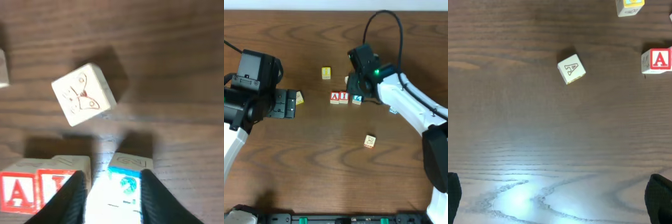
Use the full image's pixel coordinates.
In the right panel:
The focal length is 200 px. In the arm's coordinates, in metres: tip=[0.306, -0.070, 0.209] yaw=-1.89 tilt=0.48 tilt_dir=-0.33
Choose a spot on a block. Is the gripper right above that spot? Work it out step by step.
Block: pixel (661, 59)
Where the gripper would land: (549, 136)
Error right in the image ≈ 0.156 m
Error up in the image ≈ 0.112 m
Image right, in the arm's axes = (cos(yaw), sin(yaw)) = (cos(-1.89), sin(-1.89)) = (-0.314, -0.949)
Image up, in the arm's axes = (-sin(yaw), cos(yaw)) = (0.949, -0.314)
Move = error right × image right + error up × image up = 0.156 × (-0.314, -0.949) + 0.112 × (0.949, -0.314) = (0.057, -0.183) m
Goal = tip + move = (0.306, -0.070) + (0.057, -0.183) = (0.363, -0.253) m
Length of the move = √(0.057² + (-0.183)²) = 0.192 m
Lined up (within 0.02 m)? 0.192 ≥ 0.02, so no
